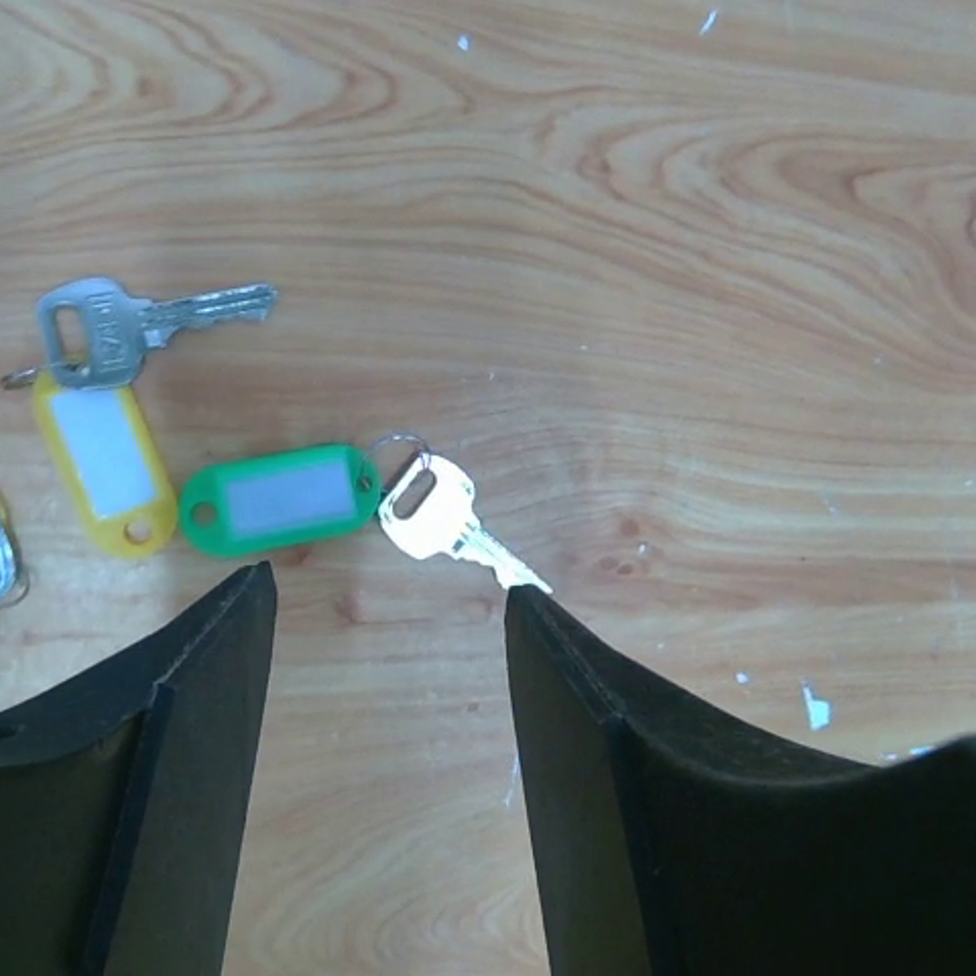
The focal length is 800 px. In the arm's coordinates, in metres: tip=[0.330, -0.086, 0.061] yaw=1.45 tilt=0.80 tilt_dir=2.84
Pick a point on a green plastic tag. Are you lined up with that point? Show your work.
Green plastic tag: pixel (247, 507)
Going straight down, the gripper lands at: (350, 550)
Error right in the image ≈ -0.026 m
Error up in the image ≈ 0.011 m
Image right, in the arm's axes = (cos(yaw), sin(yaw)) = (cos(1.45), sin(1.45)) = (0.121, 0.993)
Image up, in the arm's axes = (-sin(yaw), cos(yaw)) = (-0.993, 0.121)
Move = error right * image right + error up * image up = -0.026 * (0.121, 0.993) + 0.011 * (-0.993, 0.121) = (-0.014, -0.024) m
Goal = tip + move = (0.330, -0.086) + (-0.014, -0.024) = (0.316, -0.110) m
Length of the move = sqrt((-0.014)^2 + (-0.024)^2) = 0.028 m
Lined up (within 0.02 m)? 0.028 >= 0.02, so no
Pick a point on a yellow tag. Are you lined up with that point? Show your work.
Yellow tag: pixel (94, 428)
Going straight down, the gripper lands at: (350, 550)
Error right in the image ≈ -0.060 m
Error up in the image ≈ 0.029 m
Image right, in the arm's axes = (cos(yaw), sin(yaw)) = (cos(1.45), sin(1.45)) = (0.121, 0.993)
Image up, in the arm's axes = (-sin(yaw), cos(yaw)) = (-0.993, 0.121)
Move = error right * image right + error up * image up = -0.060 * (0.121, 0.993) + 0.029 * (-0.993, 0.121) = (-0.036, -0.056) m
Goal = tip + move = (0.330, -0.086) + (-0.036, -0.056) = (0.294, -0.142) m
Length of the move = sqrt((-0.036)^2 + (-0.056)^2) = 0.067 m
Lined up (within 0.02 m)? 0.067 >= 0.02, so no
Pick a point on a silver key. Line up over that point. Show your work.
Silver key: pixel (442, 527)
Going straight down, the gripper lands at: (350, 550)
Error right in the image ≈ 0.023 m
Error up in the image ≈ 0.006 m
Image right, in the arm's axes = (cos(yaw), sin(yaw)) = (cos(1.45), sin(1.45)) = (0.121, 0.993)
Image up, in the arm's axes = (-sin(yaw), cos(yaw)) = (-0.993, 0.121)
Move = error right * image right + error up * image up = 0.023 * (0.121, 0.993) + 0.006 * (-0.993, 0.121) = (-0.003, 0.024) m
Goal = tip + move = (0.330, -0.086) + (-0.003, 0.024) = (0.327, -0.062) m
Length of the move = sqrt((-0.003)^2 + 0.024^2) = 0.024 m
Lined up before moving (within 0.02 m)? 0.024 >= 0.02, so no
